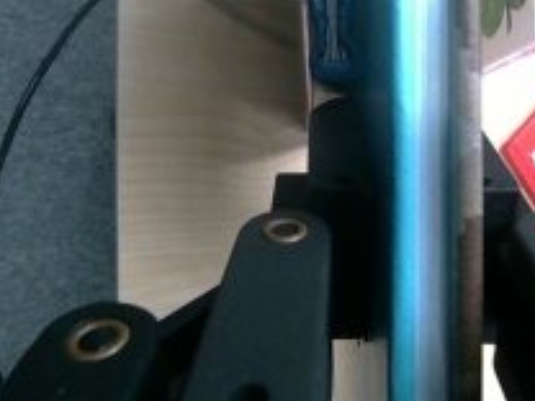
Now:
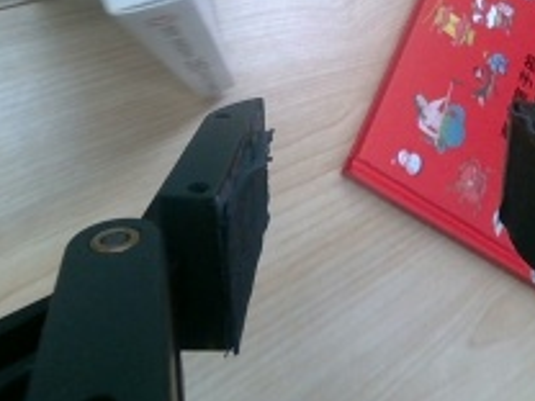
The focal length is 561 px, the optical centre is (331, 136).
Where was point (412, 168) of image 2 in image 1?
out of view
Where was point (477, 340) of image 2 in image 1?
hidden
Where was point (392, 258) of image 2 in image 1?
hidden
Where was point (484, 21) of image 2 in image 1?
out of view
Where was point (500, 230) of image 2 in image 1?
out of view
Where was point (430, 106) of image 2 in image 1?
out of view
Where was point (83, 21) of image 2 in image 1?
hidden
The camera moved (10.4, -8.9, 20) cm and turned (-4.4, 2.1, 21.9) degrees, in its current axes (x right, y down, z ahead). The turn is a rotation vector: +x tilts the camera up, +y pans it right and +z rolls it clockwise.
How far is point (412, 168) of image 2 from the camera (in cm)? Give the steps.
Match in image 1: out of view, so can't triangulate
Estimated depth ≈ 26.5 cm
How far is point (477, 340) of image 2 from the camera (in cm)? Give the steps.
Match in image 1: hidden, so can't triangulate
Estimated depth ≈ 27.8 cm
